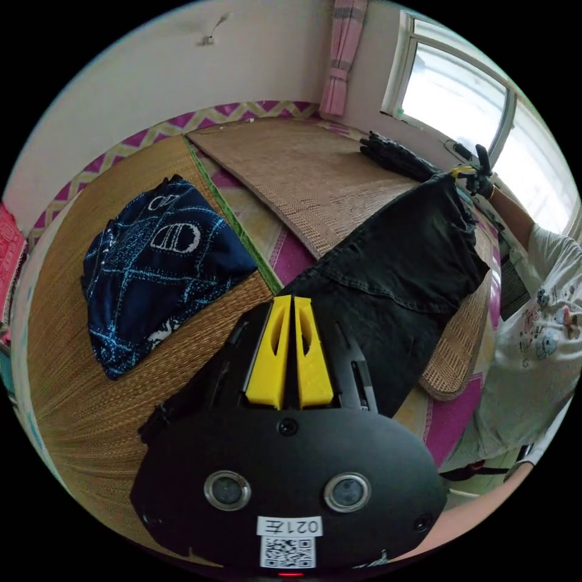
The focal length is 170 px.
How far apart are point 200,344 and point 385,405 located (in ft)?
0.775

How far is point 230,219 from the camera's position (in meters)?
0.286

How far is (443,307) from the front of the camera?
233 mm

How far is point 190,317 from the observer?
20.1 cm

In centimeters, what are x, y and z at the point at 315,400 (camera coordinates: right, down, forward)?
(0.9, 4.1, 6.0)

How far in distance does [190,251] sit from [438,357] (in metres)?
0.415

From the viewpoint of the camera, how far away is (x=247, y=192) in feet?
1.211

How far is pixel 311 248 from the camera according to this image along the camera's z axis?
286 millimetres

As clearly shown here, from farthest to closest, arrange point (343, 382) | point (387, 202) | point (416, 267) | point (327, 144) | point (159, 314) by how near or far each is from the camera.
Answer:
point (327, 144) > point (387, 202) > point (416, 267) > point (159, 314) > point (343, 382)

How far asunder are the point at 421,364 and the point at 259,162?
0.666 metres

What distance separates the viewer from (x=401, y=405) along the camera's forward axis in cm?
16.6

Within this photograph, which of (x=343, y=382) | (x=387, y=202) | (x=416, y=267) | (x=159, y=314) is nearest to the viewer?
(x=343, y=382)

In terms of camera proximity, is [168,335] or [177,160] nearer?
[168,335]

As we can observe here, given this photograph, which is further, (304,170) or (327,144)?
(327,144)

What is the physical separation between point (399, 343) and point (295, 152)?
0.728 meters

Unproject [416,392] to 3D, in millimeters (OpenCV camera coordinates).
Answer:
(189, 148, 199)

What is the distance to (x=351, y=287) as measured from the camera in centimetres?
24.8

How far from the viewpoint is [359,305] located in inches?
9.25

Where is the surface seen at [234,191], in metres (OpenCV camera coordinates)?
(-0.147, -0.262, 0.371)

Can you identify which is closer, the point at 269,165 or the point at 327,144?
the point at 269,165

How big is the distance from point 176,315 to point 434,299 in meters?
0.401

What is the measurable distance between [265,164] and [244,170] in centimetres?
8.0

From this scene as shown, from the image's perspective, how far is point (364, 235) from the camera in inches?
11.98
